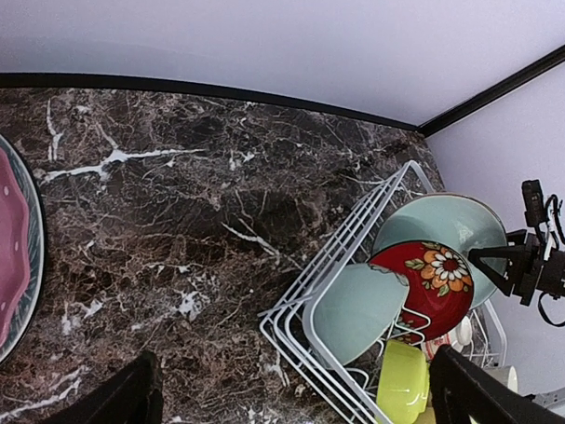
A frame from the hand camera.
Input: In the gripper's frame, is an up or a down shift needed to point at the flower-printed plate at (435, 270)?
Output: down
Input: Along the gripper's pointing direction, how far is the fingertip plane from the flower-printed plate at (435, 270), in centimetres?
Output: 23.5
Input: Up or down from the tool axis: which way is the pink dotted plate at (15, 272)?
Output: down
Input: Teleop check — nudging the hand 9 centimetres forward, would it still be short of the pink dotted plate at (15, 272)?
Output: no
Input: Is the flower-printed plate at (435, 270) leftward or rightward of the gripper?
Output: right
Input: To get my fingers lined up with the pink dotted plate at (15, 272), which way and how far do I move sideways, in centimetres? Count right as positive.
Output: -19.5
